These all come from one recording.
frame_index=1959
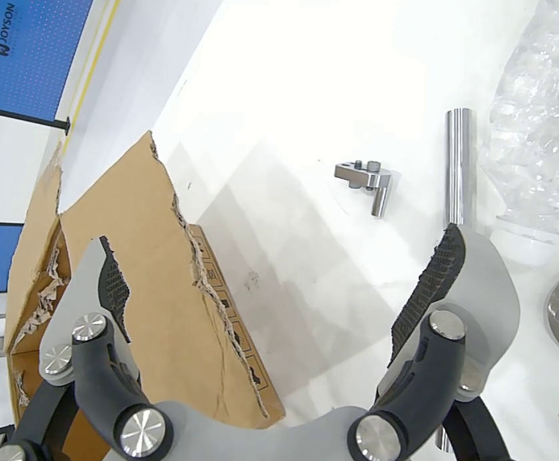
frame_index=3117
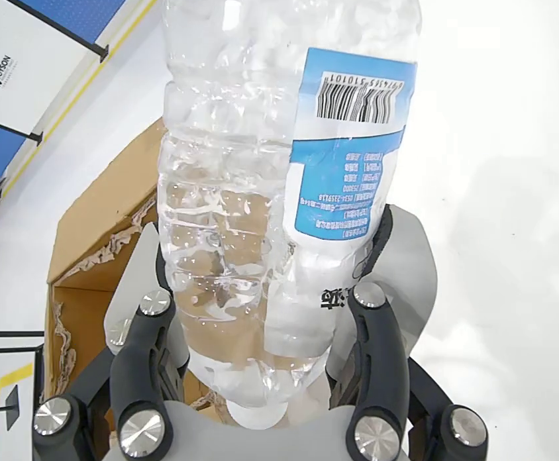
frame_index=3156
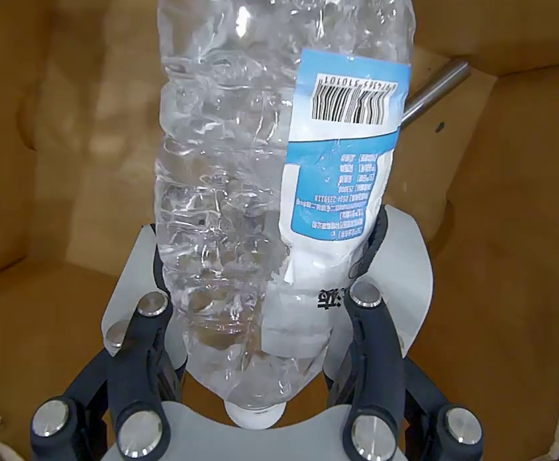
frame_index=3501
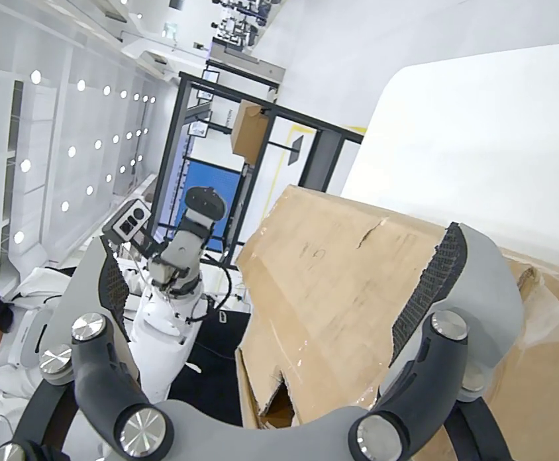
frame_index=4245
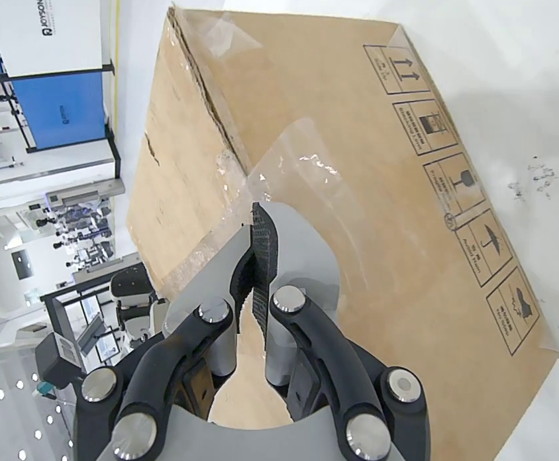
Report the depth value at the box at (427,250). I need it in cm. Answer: 15.7 cm
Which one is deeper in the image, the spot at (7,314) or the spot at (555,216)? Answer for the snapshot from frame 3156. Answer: the spot at (7,314)
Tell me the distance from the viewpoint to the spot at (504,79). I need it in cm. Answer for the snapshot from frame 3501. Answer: 30.7 cm
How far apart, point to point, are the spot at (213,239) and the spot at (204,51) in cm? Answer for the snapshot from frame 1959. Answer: 25.8 cm
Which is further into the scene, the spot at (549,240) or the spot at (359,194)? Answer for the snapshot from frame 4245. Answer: the spot at (549,240)
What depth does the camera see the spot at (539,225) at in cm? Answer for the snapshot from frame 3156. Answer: 16.1 cm
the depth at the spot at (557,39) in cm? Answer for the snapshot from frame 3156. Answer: 13.5 cm
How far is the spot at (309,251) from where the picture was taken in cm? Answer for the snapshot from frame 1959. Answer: 30.0 cm
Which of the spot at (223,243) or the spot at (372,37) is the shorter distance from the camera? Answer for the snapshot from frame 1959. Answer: the spot at (372,37)
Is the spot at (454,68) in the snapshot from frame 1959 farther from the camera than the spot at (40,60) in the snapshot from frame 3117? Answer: no
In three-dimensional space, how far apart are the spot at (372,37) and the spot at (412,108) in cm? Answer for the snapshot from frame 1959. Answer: 7.7 cm
